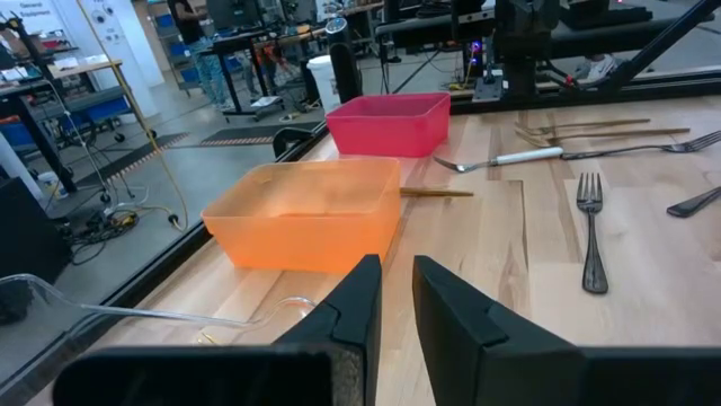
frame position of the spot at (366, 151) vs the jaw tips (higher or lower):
higher
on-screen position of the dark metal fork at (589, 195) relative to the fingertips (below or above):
above
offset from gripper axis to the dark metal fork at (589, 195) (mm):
right: 229, then down: 65
